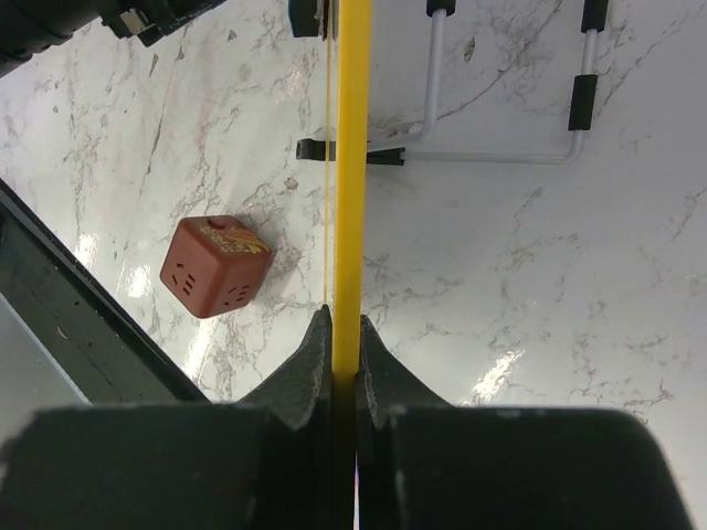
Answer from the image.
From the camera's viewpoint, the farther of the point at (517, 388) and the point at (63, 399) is the point at (63, 399).
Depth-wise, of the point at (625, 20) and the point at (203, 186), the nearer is the point at (625, 20).
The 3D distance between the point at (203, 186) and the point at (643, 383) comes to 34.8 centimeters.
